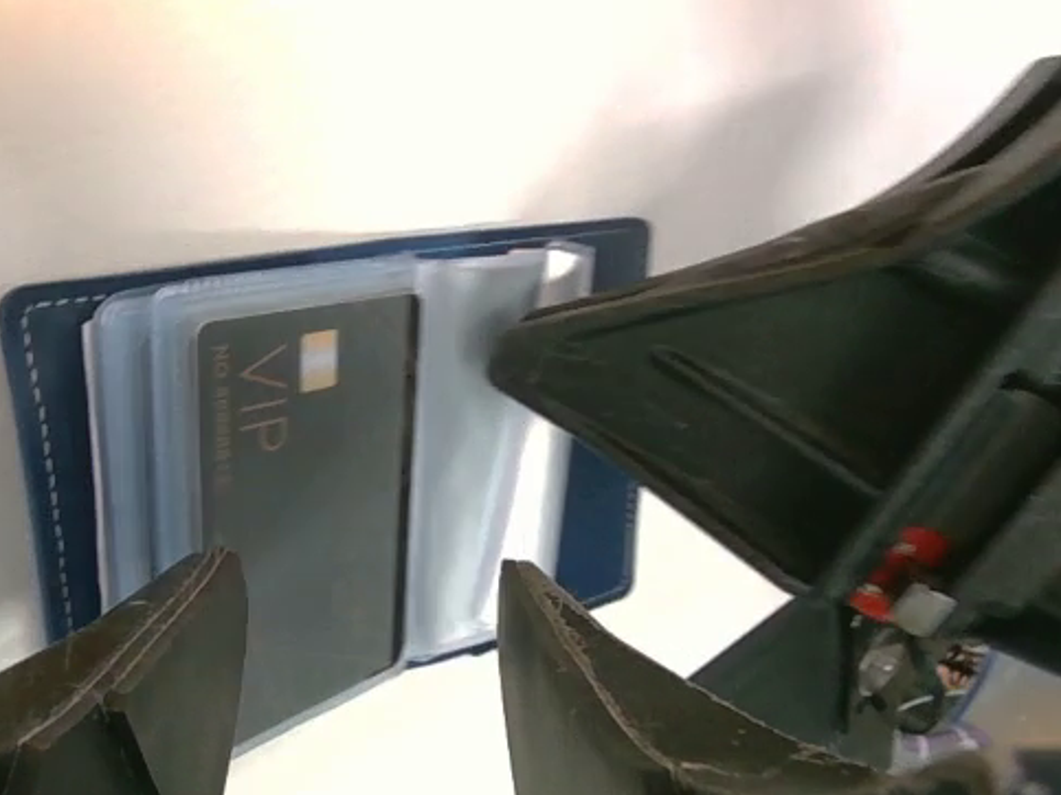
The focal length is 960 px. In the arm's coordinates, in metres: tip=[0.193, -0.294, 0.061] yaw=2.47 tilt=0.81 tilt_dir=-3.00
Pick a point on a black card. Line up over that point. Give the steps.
Black card: pixel (304, 370)
Spot straight below the gripper: (260, 504)
Error right in the picture ≈ 0.013 m
Error up in the picture ≈ 0.023 m
Picture right, in the arm's axes = (cos(yaw), sin(yaw)) = (cos(2.47), sin(2.47)) = (-0.783, 0.622)
Picture up, in the arm's axes = (-sin(yaw), cos(yaw)) = (-0.622, -0.783)
Move = error right × picture right + error up × picture up = 0.013 × (-0.783, 0.622) + 0.023 × (-0.622, -0.783) = (-0.024, -0.010) m
Goal = tip + move = (0.193, -0.294) + (-0.024, -0.010) = (0.169, -0.304) m
Distance to move = √((-0.024)² + (-0.010)²) = 0.026 m
Lined up before the move (within 0.02 m)? 0.026 ≥ 0.02, so no
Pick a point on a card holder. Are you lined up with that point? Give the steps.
Card holder: pixel (45, 312)
Spot straight below the gripper: (260, 504)
Error right in the picture ≈ -0.031 m
Error up in the picture ≈ 0.037 m
Picture right, in the arm's axes = (cos(yaw), sin(yaw)) = (cos(2.47), sin(2.47)) = (-0.783, 0.622)
Picture up, in the arm's axes = (-sin(yaw), cos(yaw)) = (-0.622, -0.783)
Move = error right × picture right + error up × picture up = -0.031 × (-0.783, 0.622) + 0.037 × (-0.622, -0.783) = (0.001, -0.048) m
Goal = tip + move = (0.193, -0.294) + (0.001, -0.048) = (0.194, -0.342) m
Distance to move = √(0.001² + (-0.048)²) = 0.048 m
Lined up (within 0.02 m)? 0.048 ≥ 0.02, so no
